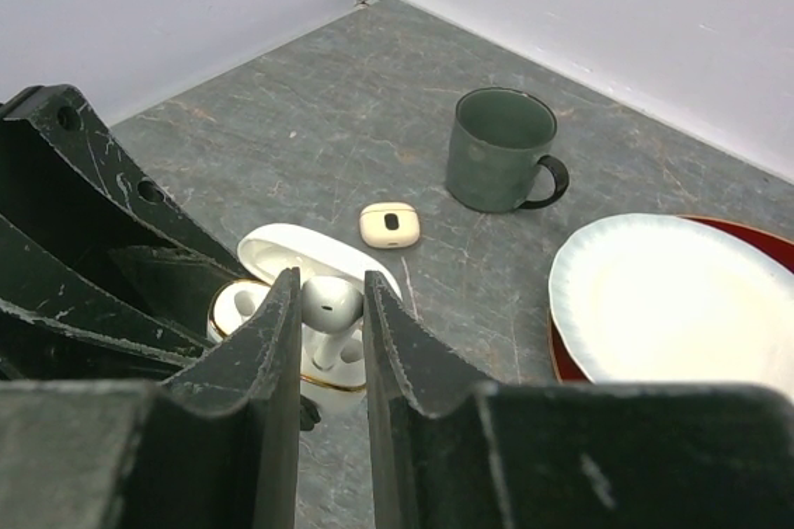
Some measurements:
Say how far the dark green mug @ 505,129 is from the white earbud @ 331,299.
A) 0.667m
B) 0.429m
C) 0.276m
B)
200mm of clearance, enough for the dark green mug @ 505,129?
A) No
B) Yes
B)
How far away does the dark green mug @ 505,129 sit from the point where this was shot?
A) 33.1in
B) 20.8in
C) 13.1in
B)
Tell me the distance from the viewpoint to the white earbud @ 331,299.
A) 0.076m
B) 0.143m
B)
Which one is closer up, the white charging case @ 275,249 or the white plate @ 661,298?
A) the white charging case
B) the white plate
A)
